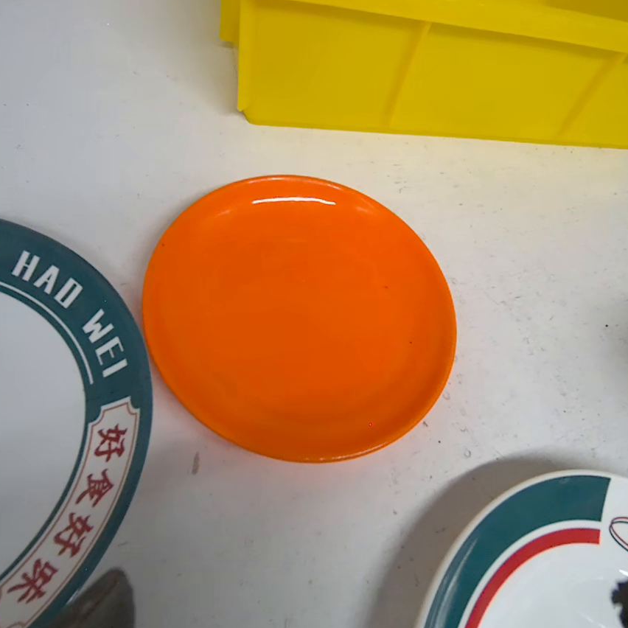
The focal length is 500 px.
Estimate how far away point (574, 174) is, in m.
0.392
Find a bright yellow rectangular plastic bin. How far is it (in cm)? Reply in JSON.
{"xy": [578, 46], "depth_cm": 32.0}
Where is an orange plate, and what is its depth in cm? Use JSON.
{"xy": [298, 301], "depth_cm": 25.5}
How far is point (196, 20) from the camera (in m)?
0.353
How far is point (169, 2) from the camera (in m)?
0.355
